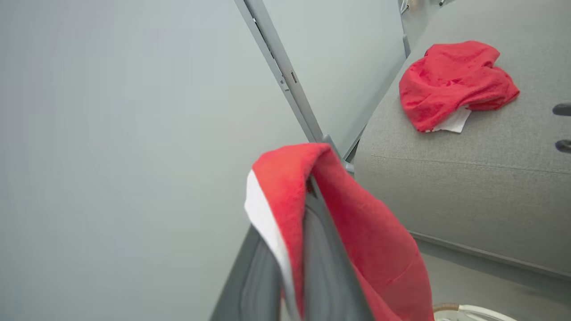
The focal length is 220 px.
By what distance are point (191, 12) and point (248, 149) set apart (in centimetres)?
34.7

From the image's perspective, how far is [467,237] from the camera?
0.448 m

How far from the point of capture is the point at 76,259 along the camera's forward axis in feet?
1.257

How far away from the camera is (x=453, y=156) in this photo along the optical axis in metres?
0.396

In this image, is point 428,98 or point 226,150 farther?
point 226,150

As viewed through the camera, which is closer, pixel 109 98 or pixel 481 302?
pixel 109 98

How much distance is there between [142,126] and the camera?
0.435 metres

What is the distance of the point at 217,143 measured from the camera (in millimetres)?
556

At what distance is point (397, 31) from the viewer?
1.168m

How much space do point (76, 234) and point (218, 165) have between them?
314 mm

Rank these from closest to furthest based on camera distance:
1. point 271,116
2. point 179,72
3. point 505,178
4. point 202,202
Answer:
point 505,178 < point 179,72 < point 202,202 < point 271,116

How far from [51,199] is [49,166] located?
0.058m

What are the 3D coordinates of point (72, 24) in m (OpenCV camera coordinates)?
(-0.362, -0.246, 0.334)

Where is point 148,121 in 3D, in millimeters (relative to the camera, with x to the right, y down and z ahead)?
(-288, -101, 443)

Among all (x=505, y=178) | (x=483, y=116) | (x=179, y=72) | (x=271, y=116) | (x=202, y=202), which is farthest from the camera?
(x=271, y=116)

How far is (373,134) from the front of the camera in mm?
540

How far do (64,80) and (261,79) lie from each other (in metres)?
0.431

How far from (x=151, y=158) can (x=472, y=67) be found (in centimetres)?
69.7

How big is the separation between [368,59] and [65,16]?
1048mm

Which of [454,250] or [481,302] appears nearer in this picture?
[481,302]

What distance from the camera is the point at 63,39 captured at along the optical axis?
1.078 ft

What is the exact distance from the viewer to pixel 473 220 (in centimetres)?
40.7

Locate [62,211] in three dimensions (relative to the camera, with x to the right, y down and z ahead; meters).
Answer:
(-0.403, 0.075, 0.363)
